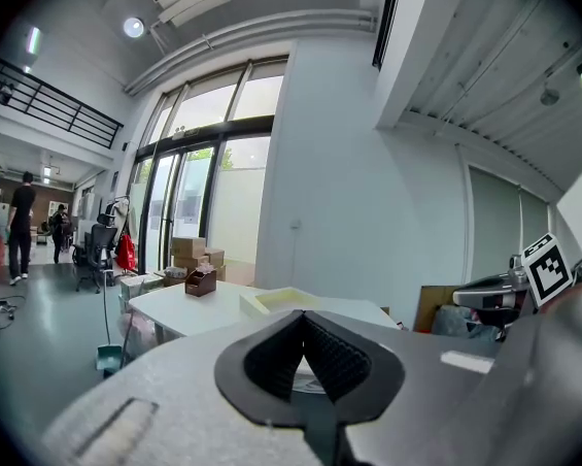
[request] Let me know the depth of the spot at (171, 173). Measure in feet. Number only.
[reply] 7.2
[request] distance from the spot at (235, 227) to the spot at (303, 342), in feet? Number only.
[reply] 6.6
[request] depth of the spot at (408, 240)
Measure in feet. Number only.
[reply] 4.2
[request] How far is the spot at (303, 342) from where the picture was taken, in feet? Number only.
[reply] 0.3
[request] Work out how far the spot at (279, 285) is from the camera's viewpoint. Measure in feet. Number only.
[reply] 4.9
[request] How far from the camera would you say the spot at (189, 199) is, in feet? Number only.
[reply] 6.9
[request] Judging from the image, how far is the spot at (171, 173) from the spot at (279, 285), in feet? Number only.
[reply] 8.3
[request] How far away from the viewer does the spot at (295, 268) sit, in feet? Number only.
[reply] 4.8
